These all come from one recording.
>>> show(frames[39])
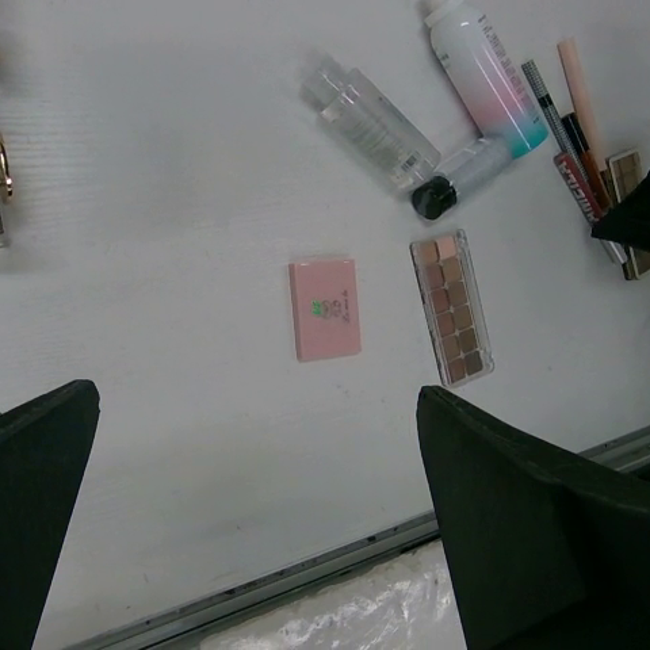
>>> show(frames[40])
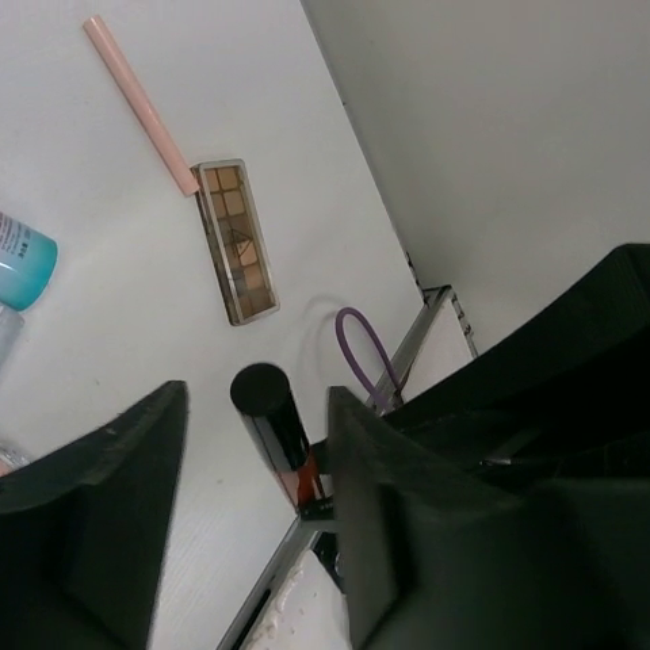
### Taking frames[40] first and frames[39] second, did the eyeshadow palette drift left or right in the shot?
right

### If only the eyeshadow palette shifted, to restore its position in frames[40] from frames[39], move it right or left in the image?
left

